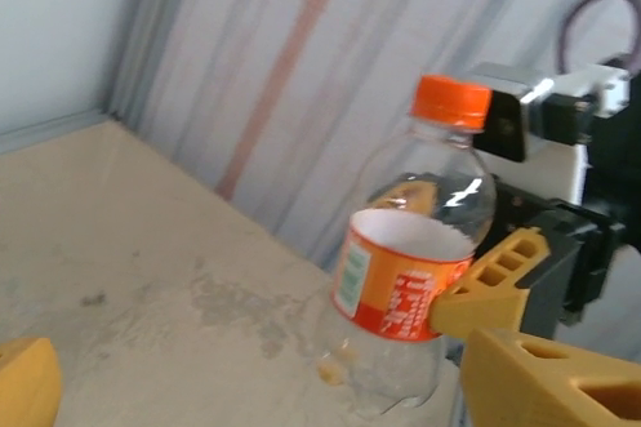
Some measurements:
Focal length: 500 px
Prompt: Are the jaws located right of the orange cap at (444, 101) in this frame? Reply YES or NO.
Response: NO

Prompt: In the camera image, which side of the hand is the orange-capped bottle at (424, 191) on: right or left?
Response: Right

